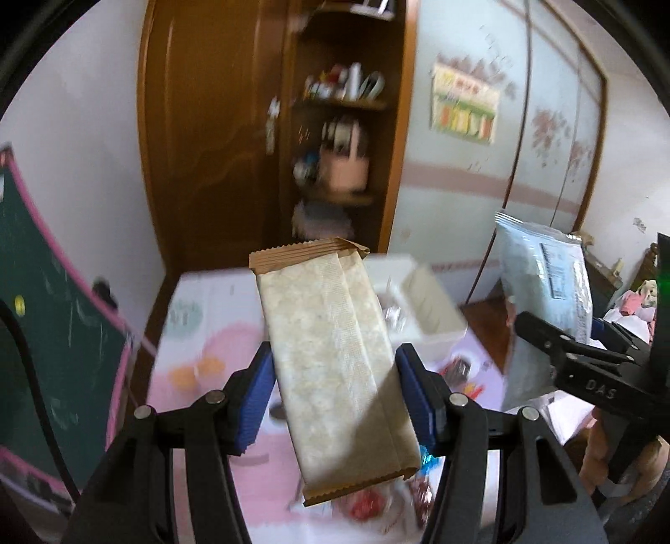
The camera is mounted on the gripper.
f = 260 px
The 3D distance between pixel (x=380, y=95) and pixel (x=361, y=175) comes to 38.2 cm.
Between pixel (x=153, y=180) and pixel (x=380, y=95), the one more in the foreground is pixel (x=380, y=95).
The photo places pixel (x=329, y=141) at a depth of 132.4 cm.
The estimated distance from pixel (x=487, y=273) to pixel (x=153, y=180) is 223.2 cm.
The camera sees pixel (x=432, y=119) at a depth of 83.2 cm.
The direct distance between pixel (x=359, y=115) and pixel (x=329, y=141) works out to 31.8 cm.
